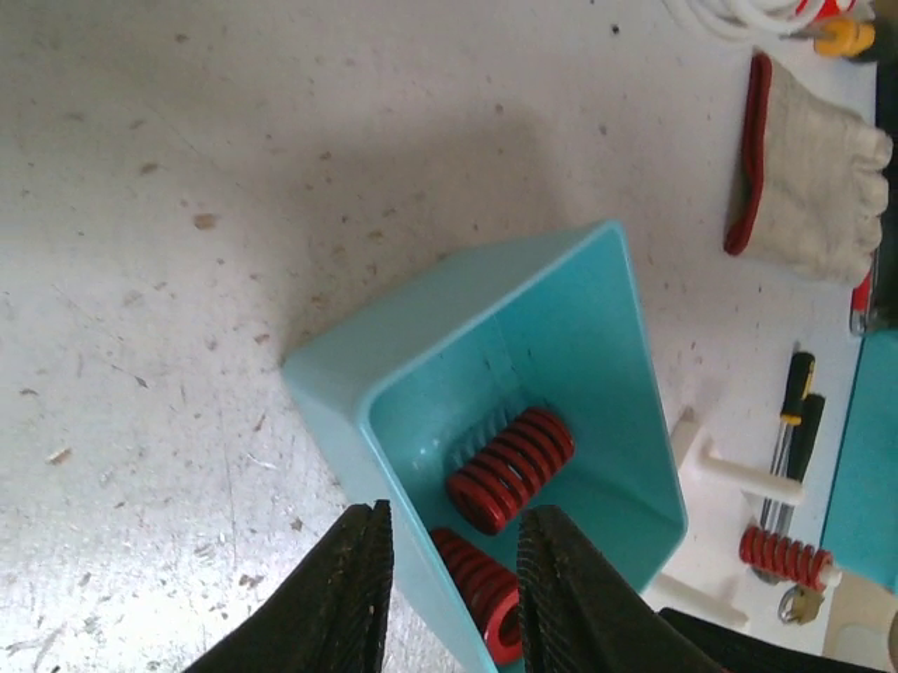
Input: Teleop check — nudging the hand 0.2 m forward, would it still be short of the red spring at column 507, row 473?
Output: no
Input: Does reaching the red spring at column 507, row 473 mean moving the hand left or right?
Output: right
Input: Tell me the along-axis distance from the gripper's tips to the teal bin at column 512, row 325. (Unit: metres)
Output: roughly 0.143 m
Input: Would the tool's pointing direction hit within 0.02 m of the teal bin at column 512, row 325?
Output: no
